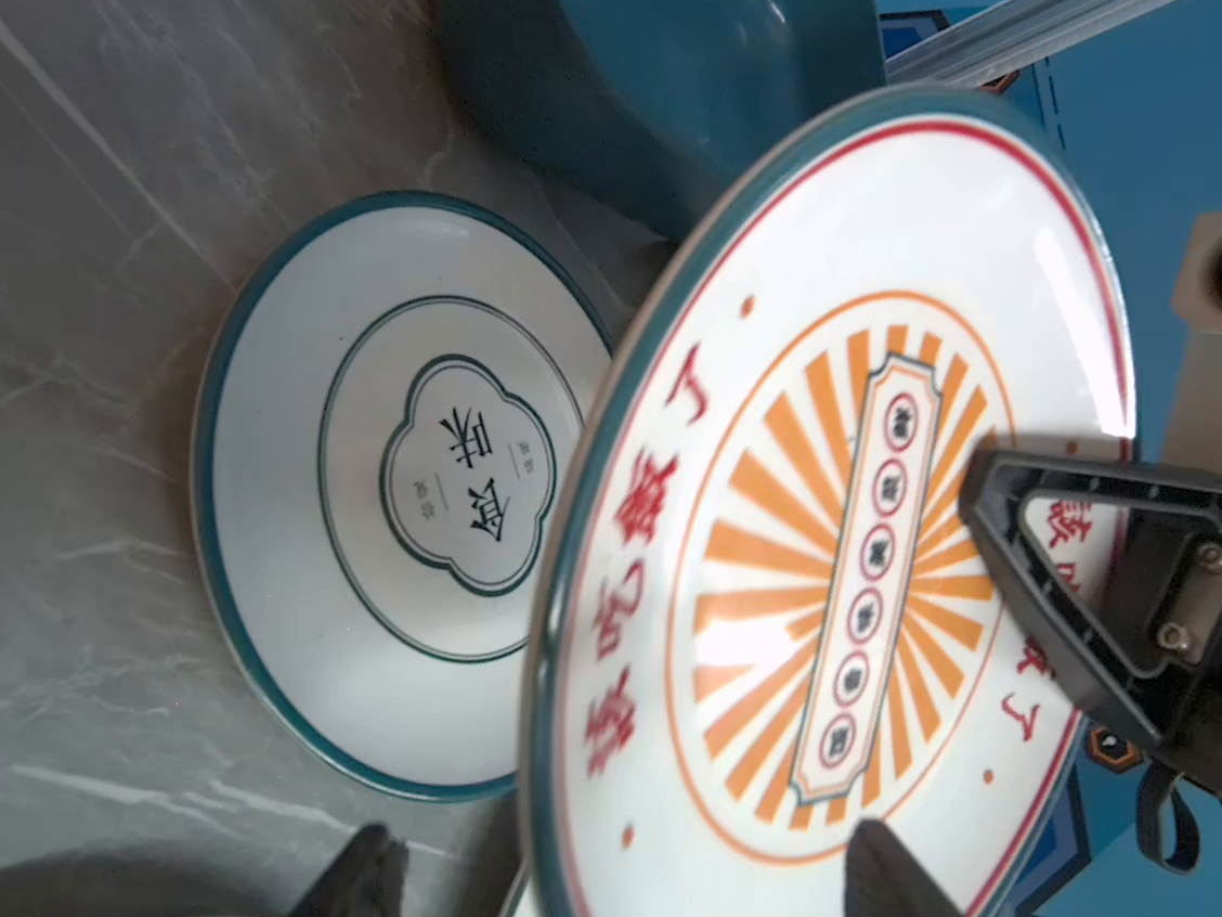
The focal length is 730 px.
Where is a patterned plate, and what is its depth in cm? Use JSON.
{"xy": [407, 360], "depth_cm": 24.5}
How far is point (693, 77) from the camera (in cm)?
41.6
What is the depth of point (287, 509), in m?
0.203
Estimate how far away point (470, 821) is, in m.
0.240
